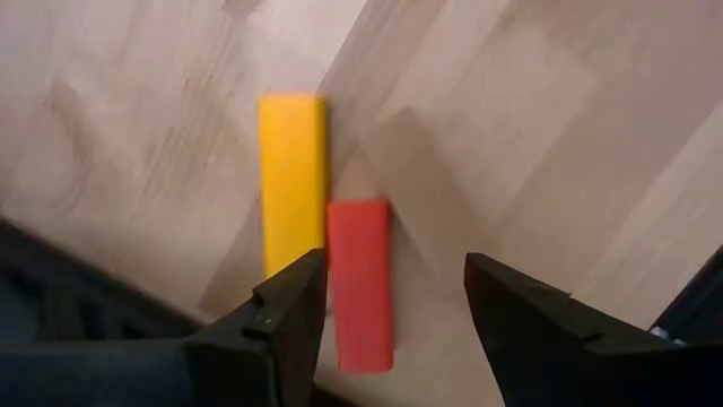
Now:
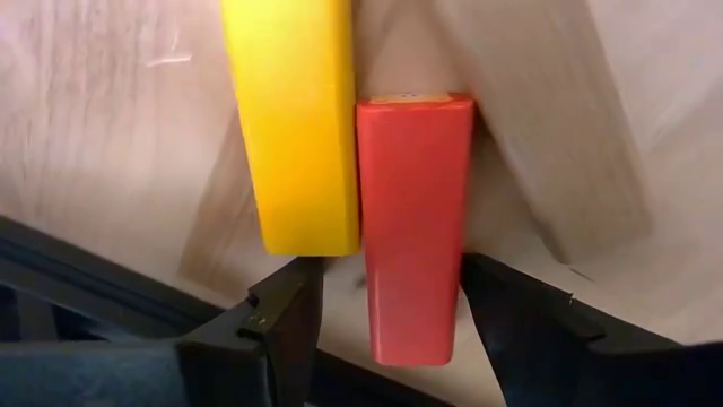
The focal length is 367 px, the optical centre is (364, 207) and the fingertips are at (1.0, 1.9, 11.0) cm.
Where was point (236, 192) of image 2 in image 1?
[246, 254]
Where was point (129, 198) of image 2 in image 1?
[176, 254]
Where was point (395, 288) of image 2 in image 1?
[352, 317]
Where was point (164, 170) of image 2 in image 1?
[203, 237]
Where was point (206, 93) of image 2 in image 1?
[239, 192]
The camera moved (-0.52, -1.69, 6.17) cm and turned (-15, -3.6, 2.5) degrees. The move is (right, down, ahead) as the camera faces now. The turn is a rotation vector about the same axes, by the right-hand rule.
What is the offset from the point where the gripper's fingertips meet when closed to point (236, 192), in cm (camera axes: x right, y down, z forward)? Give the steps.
Match in image 1: (246, 254)
Lens distortion: small
With the camera's turn undone = (246, 254) rotated by (15, 3.6, -2.5) degrees = (271, 162)
Parallax in x = 271 - 236 = 35 px
Pixels from centre = 271 - 364 = -93 px
Depth = (focal length * move right - pixels from centre * move ahead) / parallax = (367 * (-0.52) - (-93) * 6.17) / 35 = (-190.84 - (-573.81)) / 35 = 382.97 / 35 = 10.9 cm
Right of the camera = (x - centre x) * depth / focal length = (236 - 364) * 10.9 / 367 = -3.8 cm
Down from the camera = (y - centre y) * depth / focal length = (192 - 207) * 10.9 / 367 = -0.4 cm
Offset = (right, down, depth) - fingertips = (-3.8, -0.4, 10.9) - (1.0, 1.9, 11.0) = (-4.8, -2.3, -0.1) cm
Between the fingers? no
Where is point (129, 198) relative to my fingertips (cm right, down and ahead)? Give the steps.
Match in image 1: (176, 254)
Lens distortion: small
With the camera's turn undone = (176, 254) rotated by (15, 3.6, -2.5) degrees = (205, 165)
Parallax in x = 205 - 129 = 76 px
Pixels from centre = 205 - 364 = -159 px
Depth = (focal length * move right - pixels from centre * move ahead) / parallax = (367 * (-0.52) - (-159) * 6.17) / 76 = (-190.84 - (-981.03)) / 76 = 790.19 / 76 = 10.4 cm
Right of the camera = (x - centre x) * depth / focal length = (129 - 364) * 10.4 / 367 = -6.7 cm
Down from the camera = (y - centre y) * depth / focal length = (198 - 207) * 10.4 / 367 = -0.3 cm
Offset = (right, down, depth) - fingertips = (-6.7, -0.3, 10.4) - (1.0, 1.9, 11.0) = (-7.7, -2.2, -0.6) cm
Between the fingers? no
